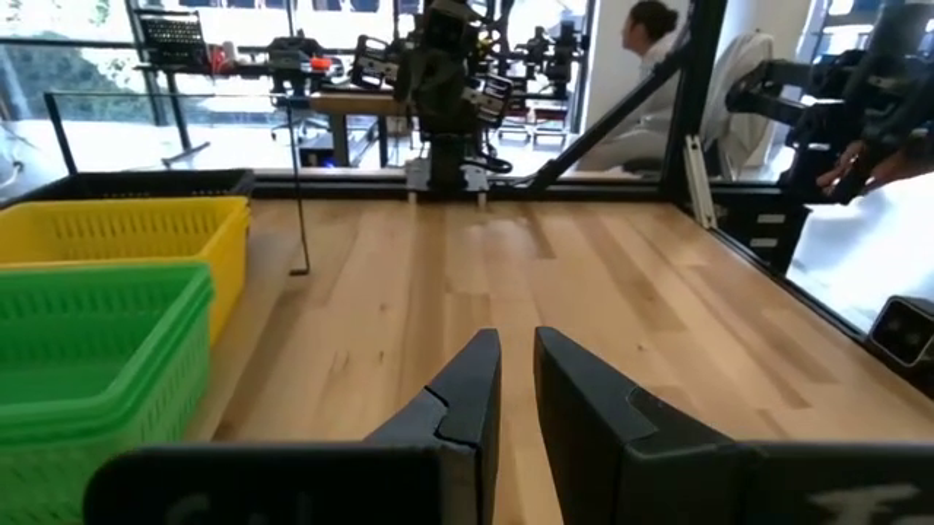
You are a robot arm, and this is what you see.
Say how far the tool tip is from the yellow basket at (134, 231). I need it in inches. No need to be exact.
About 15 inches
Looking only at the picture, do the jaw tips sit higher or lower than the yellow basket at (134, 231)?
Lower
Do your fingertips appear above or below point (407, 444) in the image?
Above
